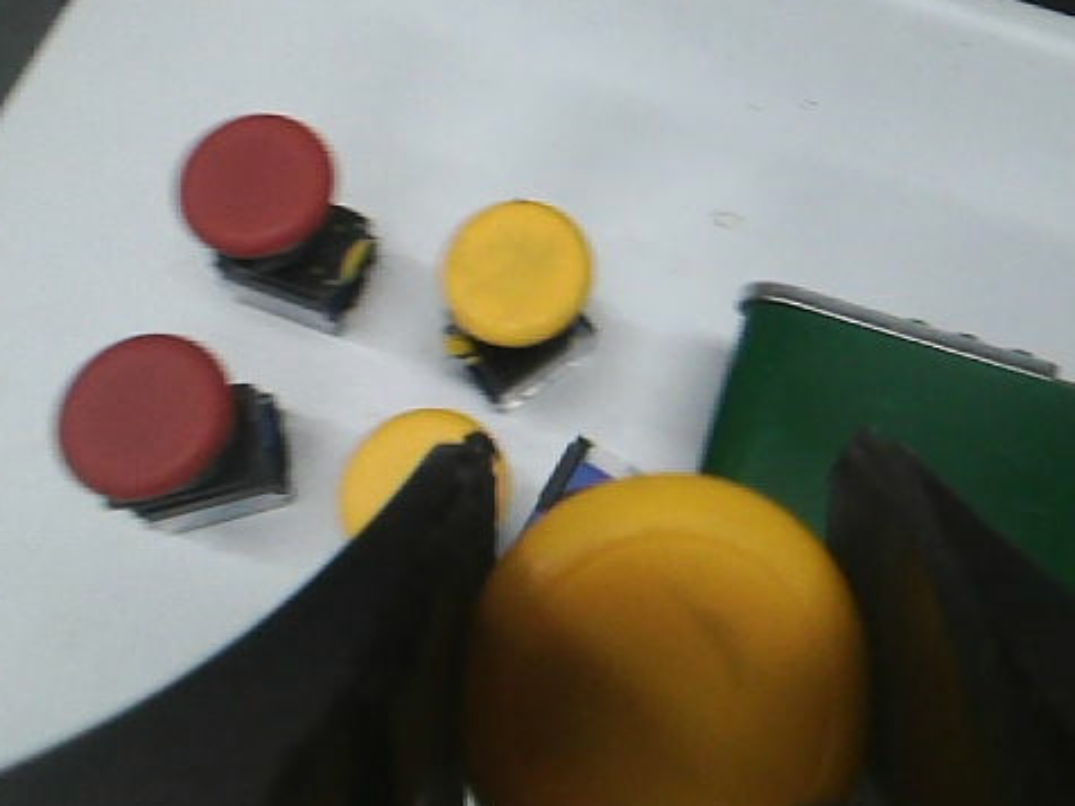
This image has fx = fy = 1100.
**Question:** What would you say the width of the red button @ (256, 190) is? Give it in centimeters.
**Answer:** approx. 3.6 cm

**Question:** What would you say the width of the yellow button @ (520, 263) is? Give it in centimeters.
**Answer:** approx. 3.6 cm

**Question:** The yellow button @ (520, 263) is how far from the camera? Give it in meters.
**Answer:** approx. 0.274 m

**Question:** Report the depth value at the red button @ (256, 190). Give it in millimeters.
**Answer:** approx. 274 mm

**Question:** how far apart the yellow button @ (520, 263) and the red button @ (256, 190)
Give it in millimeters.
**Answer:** approx. 67 mm

